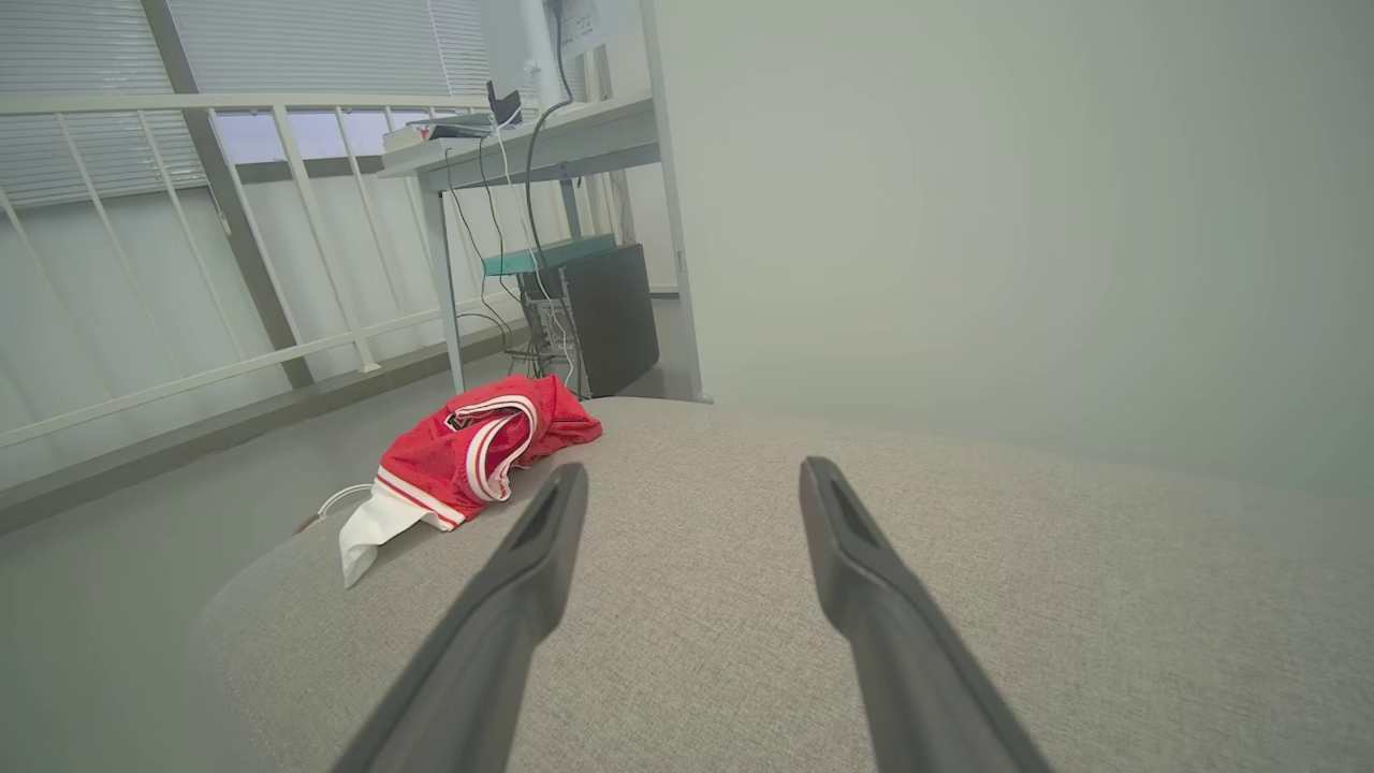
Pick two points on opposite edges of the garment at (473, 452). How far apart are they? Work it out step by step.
Real span ≈ 23.0 cm
Edges: (339, 544), (566, 389)
Apparent span = sqrt((566 - 339)^2 + (544 - 389)^2) = 275 px
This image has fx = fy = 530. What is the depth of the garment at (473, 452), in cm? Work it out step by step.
Distance = focal length * real span / apparent span = 530 * 23.0 / 275 = 44.3 cm
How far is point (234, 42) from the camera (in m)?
1.833
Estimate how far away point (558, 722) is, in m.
0.252
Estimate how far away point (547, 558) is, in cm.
8.2
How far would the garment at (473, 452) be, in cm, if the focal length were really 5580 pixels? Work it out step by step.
Distance = focal length * real span / apparent span = 5580 * 23.0 / 275 = 466.7 cm
